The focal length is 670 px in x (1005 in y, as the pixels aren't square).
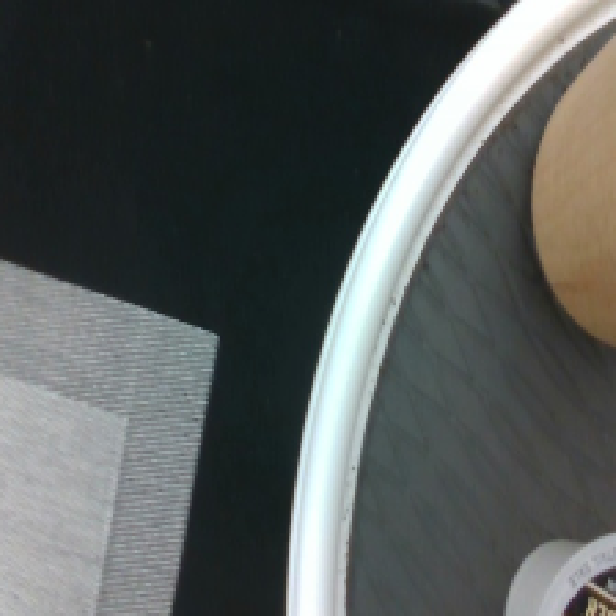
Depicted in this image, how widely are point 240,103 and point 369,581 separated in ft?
0.800

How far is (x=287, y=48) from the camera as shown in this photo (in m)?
0.401

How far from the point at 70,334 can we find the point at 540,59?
0.938ft

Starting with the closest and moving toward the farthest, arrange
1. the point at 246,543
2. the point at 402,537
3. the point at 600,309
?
the point at 600,309, the point at 402,537, the point at 246,543

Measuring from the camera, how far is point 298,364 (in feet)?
1.271

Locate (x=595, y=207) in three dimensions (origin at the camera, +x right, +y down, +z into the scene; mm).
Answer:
(65, -16, 160)

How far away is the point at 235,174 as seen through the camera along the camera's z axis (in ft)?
1.301

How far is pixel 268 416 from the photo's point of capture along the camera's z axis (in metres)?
0.386

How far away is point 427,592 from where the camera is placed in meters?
0.208

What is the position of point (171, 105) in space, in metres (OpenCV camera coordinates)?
(-0.086, -0.080, 0.401)

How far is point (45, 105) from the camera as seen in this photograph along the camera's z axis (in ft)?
1.326

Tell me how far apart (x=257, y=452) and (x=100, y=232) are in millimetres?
126

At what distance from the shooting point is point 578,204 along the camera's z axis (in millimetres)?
168

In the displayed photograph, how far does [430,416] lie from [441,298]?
0.082 ft

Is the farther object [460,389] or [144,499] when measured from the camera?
[144,499]

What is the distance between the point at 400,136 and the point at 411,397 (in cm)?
20.4

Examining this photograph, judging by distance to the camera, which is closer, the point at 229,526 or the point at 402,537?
the point at 402,537

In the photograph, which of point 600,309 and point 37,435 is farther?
point 37,435

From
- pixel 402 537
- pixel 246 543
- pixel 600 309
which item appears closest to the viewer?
pixel 600 309

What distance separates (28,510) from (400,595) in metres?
0.261

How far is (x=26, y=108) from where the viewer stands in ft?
1.328

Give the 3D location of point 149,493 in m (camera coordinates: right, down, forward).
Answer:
(-0.095, 0.070, 0.385)

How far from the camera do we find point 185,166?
1.306 feet
